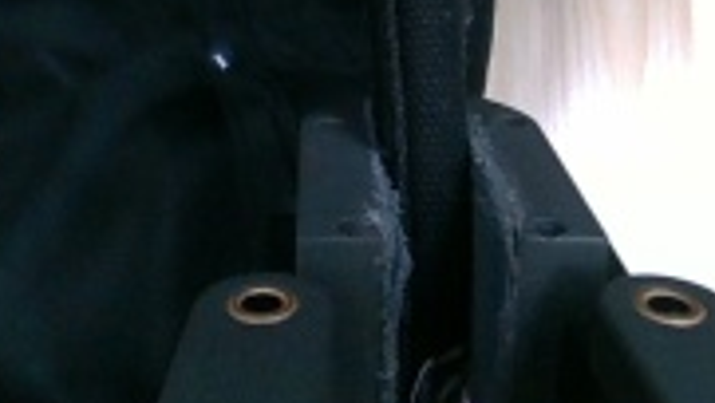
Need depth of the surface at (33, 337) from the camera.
It's about 20.1 centimetres away.
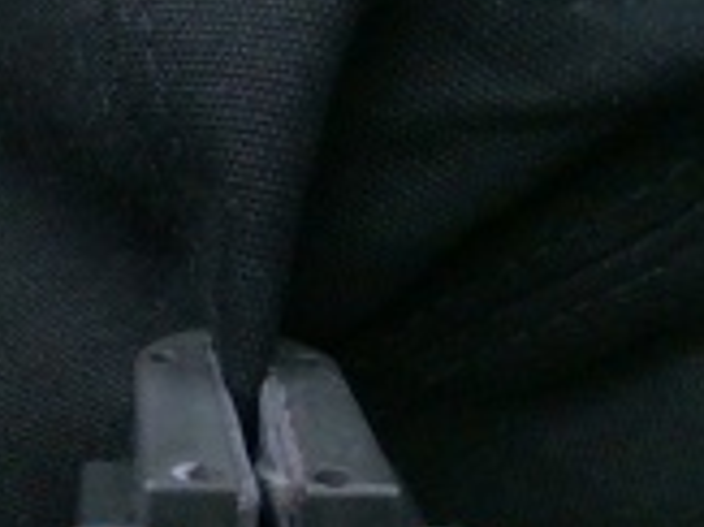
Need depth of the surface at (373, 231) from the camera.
It's about 10.3 centimetres away.
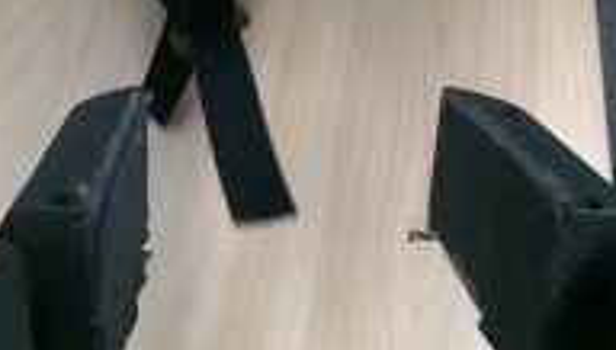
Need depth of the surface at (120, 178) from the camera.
It's about 8.4 centimetres away.
